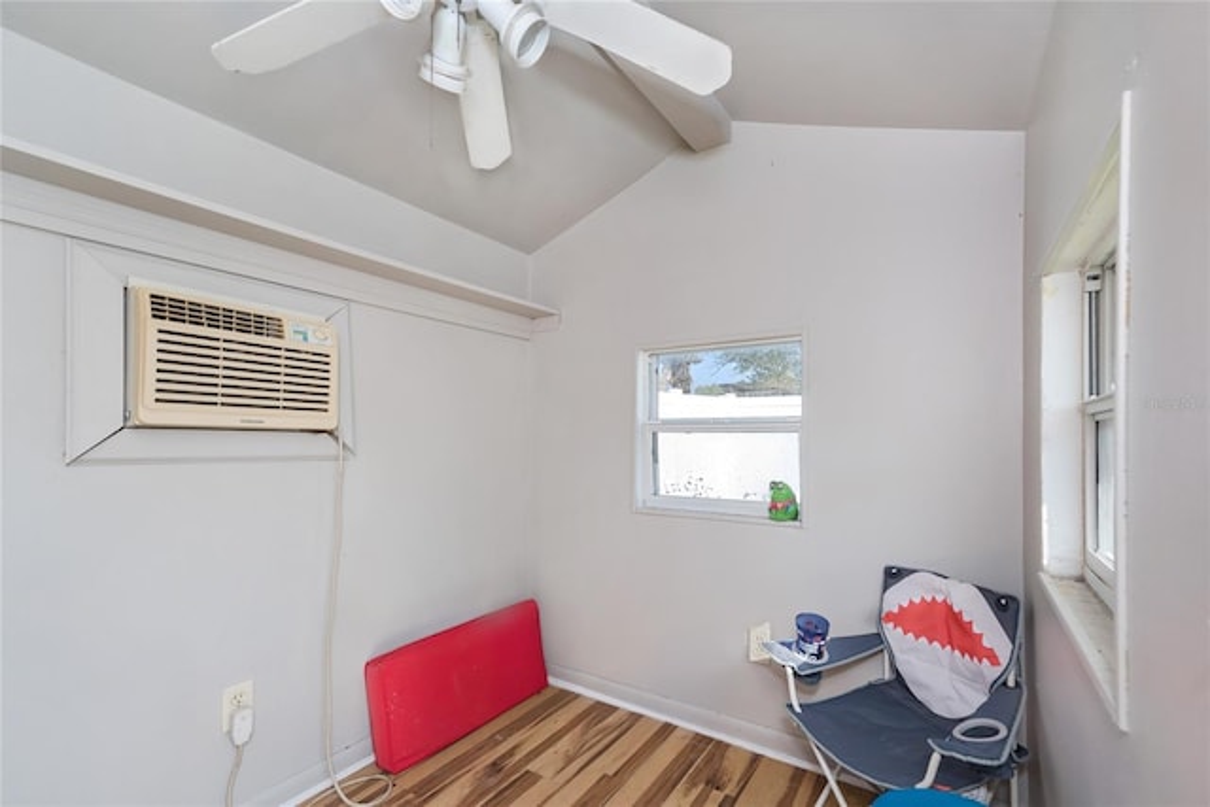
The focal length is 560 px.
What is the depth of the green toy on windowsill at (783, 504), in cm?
231.2
